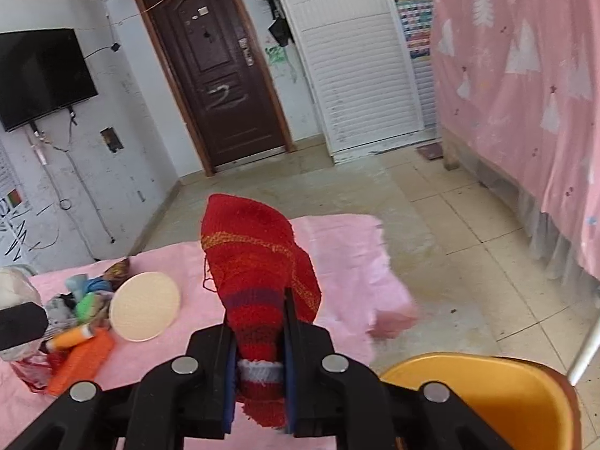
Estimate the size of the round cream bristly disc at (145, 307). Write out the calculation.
Real span ≈ 6.2 cm
Endpoints: (122, 284), (166, 328)
Span in the image = √((166 - 122)² + (328 - 284)²) = 62 px
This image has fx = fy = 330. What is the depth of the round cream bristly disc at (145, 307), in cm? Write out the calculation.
Distance = focal length · real span / span in the image = 330 · 6.2 / 62 = 33.0 cm
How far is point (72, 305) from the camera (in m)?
0.354
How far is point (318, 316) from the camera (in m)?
0.252
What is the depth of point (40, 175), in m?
1.445
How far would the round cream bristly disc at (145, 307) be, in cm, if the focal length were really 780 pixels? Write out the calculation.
Distance = focal length · real span / span in the image = 780 · 6.2 / 62 = 78.0 cm
